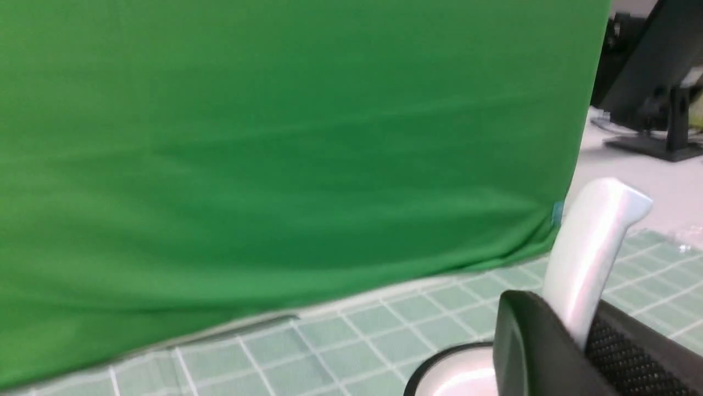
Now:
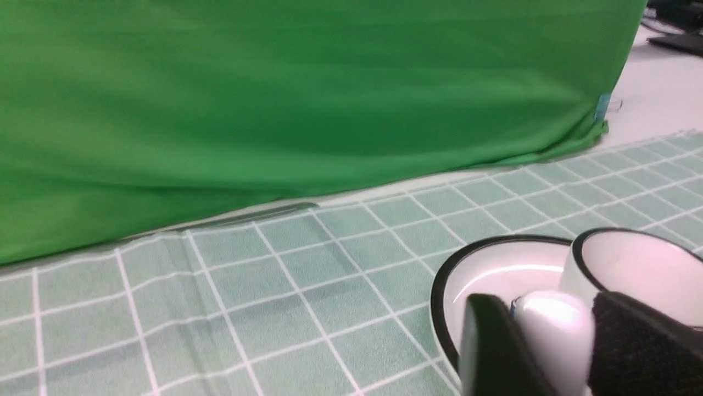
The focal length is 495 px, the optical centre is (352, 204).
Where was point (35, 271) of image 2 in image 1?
[35, 394]
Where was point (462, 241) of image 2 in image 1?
[433, 347]
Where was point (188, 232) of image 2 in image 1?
[177, 350]
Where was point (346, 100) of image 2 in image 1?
[323, 222]
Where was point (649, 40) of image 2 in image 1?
[605, 143]
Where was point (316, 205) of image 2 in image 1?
[297, 318]
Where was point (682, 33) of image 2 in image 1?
[635, 134]
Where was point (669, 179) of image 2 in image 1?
[624, 278]
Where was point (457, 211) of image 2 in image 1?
[428, 318]
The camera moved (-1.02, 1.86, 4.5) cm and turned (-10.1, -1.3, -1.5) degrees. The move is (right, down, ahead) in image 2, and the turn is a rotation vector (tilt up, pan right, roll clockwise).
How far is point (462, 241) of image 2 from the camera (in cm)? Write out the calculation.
Match in image 1: (433, 347)
Lens distortion: small
Without the rotation = (433, 347) rotated by (10.1, 1.3, 1.5) degrees = (439, 259)
Parallax in x = 439 − 462 = -23 px
Pixels from centre = 439 − 352 = 87 px
Depth = (focal length × move right − pixels from centre × move ahead) ÷ parallax = (495 × (-1.02) − 87 × 4.5) ÷ (-23) = (-504.9 − 391.5) ÷ (-23) = -896.4 ÷ (-23) = 39.0 cm
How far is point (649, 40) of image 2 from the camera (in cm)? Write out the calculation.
Match in image 1: (605, 143)
Lens distortion: small
Without the rotation = (605, 143) rotated by (10.1, 1.3, 1.5) degrees = (632, 57)
Parallax in x = 632 − 649 = -17 px
Pixels from centre = 632 − 352 = 280 px
Depth = (focal length × move right − pixels from centre × move ahead) ÷ parallax = (495 × (-1.02) − 280 × 4.5) ÷ (-17) = (-504.9 − 1260) ÷ (-17) = -1764.9 ÷ (-17) = 103.8 cm
